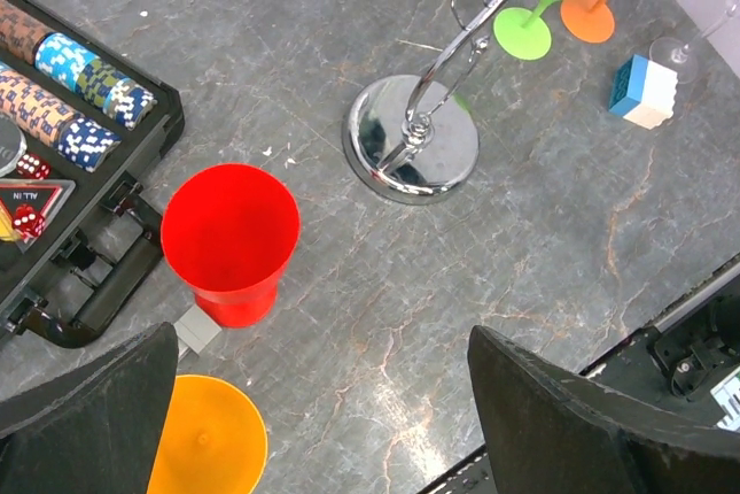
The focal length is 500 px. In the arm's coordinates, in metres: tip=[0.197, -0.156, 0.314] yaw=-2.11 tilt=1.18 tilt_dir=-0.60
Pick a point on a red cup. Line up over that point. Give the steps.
Red cup: at (231, 221)
Spot straight below the gripper: (279, 397)
Offset right in the picture ≈ -0.042 m
Offset up in the picture ≈ 0.113 m
Picture right, in the arm's axes = (cos(yaw), sin(yaw)) = (cos(-2.11), sin(-2.11)) = (-0.513, -0.858)
Picture up, in the arm's axes = (-sin(yaw), cos(yaw)) = (0.858, -0.513)
Move = offset right × picture right + offset up × picture up = -0.042 × (-0.513, -0.858) + 0.113 × (0.858, -0.513) = (0.118, -0.022) m
Target = tip + move = (0.197, -0.156) + (0.118, -0.022) = (0.315, -0.178) m
Distance to move = √(0.118² + (-0.022)²) = 0.120 m
Lined up already (within 0.02 m)? 0.120 ≥ 0.02, so no
